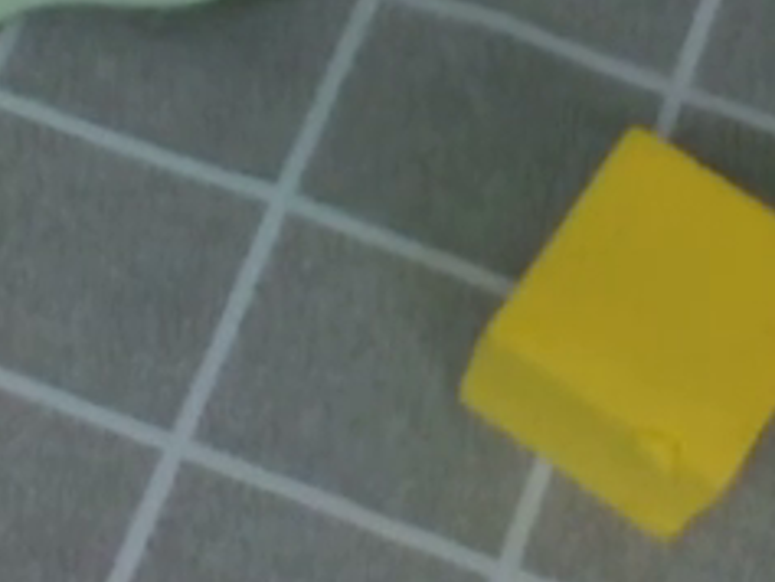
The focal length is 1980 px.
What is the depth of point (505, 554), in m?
0.272
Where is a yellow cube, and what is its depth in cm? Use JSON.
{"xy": [675, 308], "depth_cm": 24.8}
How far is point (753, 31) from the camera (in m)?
0.304
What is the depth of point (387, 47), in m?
0.299
